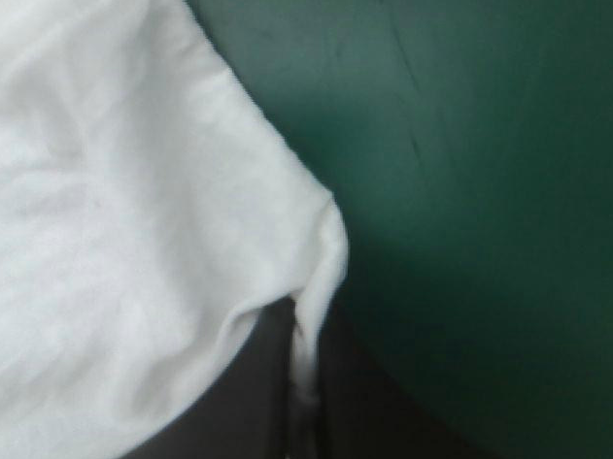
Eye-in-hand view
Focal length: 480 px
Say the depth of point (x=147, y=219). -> ~104 millimetres
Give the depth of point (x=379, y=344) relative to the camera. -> ~112 millimetres
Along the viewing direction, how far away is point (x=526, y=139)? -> ~101 millimetres
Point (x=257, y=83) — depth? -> ~96 millimetres
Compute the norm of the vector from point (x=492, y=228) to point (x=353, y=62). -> ~47 millimetres
